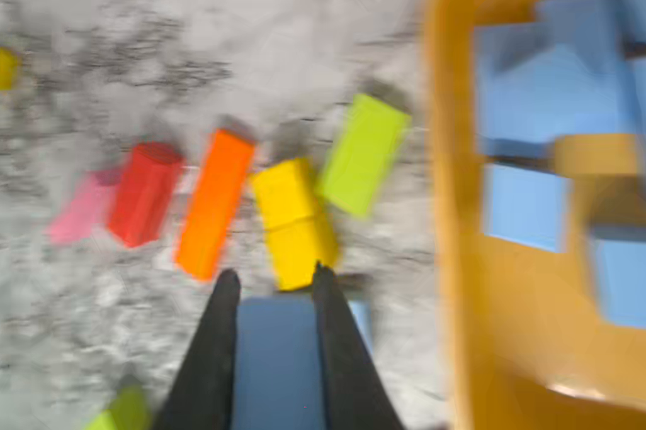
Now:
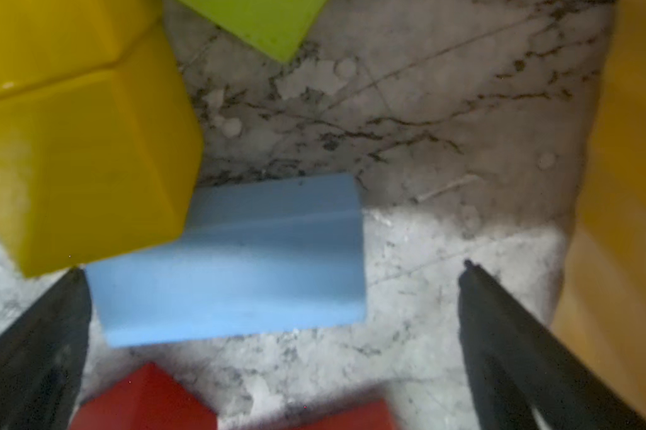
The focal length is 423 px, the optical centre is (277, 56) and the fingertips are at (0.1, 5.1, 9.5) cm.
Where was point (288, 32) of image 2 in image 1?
[359, 209]
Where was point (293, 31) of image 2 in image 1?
[361, 208]
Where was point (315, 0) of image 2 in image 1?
[371, 198]
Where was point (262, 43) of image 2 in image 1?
[352, 213]
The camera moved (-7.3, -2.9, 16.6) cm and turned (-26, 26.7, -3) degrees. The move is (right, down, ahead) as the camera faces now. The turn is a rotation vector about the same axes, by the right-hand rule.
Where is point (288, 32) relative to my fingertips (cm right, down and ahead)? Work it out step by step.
Same point in image 1: (359, 209)
Lens distortion: small
With the camera's turn undone = (359, 209) rotated by (26, -26.7, 3) degrees = (152, 7)
Parallax in x = 152 - 288 = -136 px
Pixels from centre = 152 - 277 = -125 px
Depth = (focal length * move right - pixels from centre * move ahead) / parallax = (423 * (-7.3) - (-125) * 16.6) / (-136) = (-3087.9 - (-2075)) / (-136) = -1012.9 / (-136) = 7.4 cm
Right of the camera = (x - centre x) * depth / focal length = (288 - 277) * 7.4 / 423 = 0.2 cm
Down from the camera = (y - centre y) * depth / focal length = (32 - 56) * 7.4 / 423 = -0.4 cm
Offset = (right, down, depth) - fingertips = (0.2, -0.4, 7.4) - (0.1, 5.1, 9.5) = (0.1, -5.5, -2.1) cm
Between the fingers? no
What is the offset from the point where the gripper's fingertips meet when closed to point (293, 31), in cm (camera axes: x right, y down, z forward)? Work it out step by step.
Same point in image 1: (361, 208)
Lens distortion: small
With the camera's turn undone = (361, 208) rotated by (26, -26.7, 3) degrees = (154, 6)
Parallax in x = 154 - 293 = -139 px
Pixels from centre = 154 - 277 = -123 px
Depth = (focal length * move right - pixels from centre * move ahead) / parallax = (423 * (-7.3) - (-123) * 16.6) / (-139) = (-3087.9 - (-2041.8)) / (-139) = -1046.1 / (-139) = 7.5 cm
Right of the camera = (x - centre x) * depth / focal length = (293 - 277) * 7.5 / 423 = 0.3 cm
Down from the camera = (y - centre y) * depth / focal length = (31 - 56) * 7.5 / 423 = -0.4 cm
Offset = (right, down, depth) - fingertips = (0.3, -0.4, 7.5) - (0.1, 5.1, 9.5) = (0.2, -5.5, -2.0) cm
Between the fingers? no
